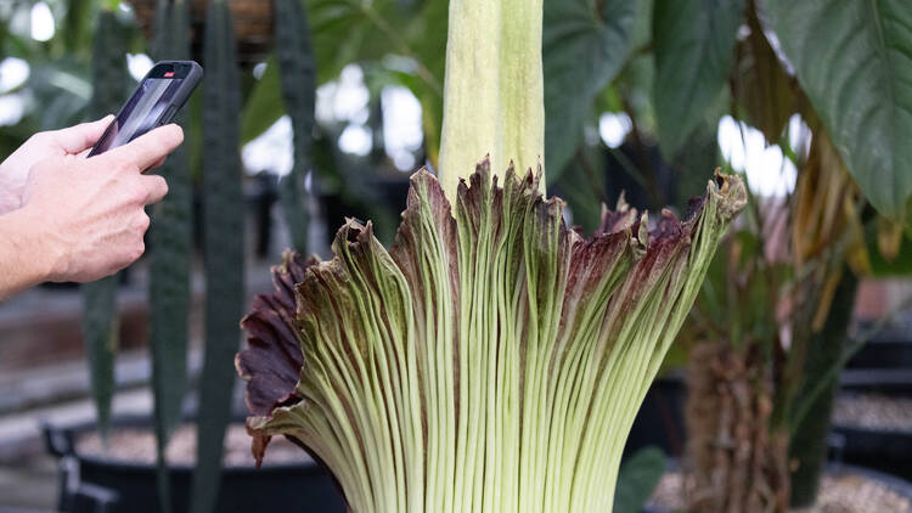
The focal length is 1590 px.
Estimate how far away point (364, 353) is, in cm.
152.6
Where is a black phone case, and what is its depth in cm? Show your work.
Position in the image: (176, 99)
Endpoints: (89, 152), (202, 68)
Size in pixels = √((202 - 89)² + (152 - 68)²) = 141 px
Physical size ≈ 14.2 cm
Depth = focal length × physical size / size in pixels = 1590 × 14.2 / 141 = 160.1 cm
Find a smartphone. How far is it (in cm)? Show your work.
Position in the image: (151, 102)
Endpoints: (89, 156), (196, 63)
Size in pixels = √((196 - 89)² + (156 - 63)²) = 142 px
Physical size ≈ 14.2 cm
Depth = focal length × physical size / size in pixels = 1590 × 14.2 / 142 = 159.0 cm
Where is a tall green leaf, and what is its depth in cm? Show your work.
Position in the image: (105, 287)
Endpoints: (101, 429), (108, 10)
Size in pixels = √((108 - 101)² + (429 - 10)²) = 419 px
Physical size ≈ 63.7 cm
Depth = focal length × physical size / size in pixels = 1590 × 63.7 / 419 = 241.7 cm
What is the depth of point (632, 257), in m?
1.468
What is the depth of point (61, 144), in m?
1.659
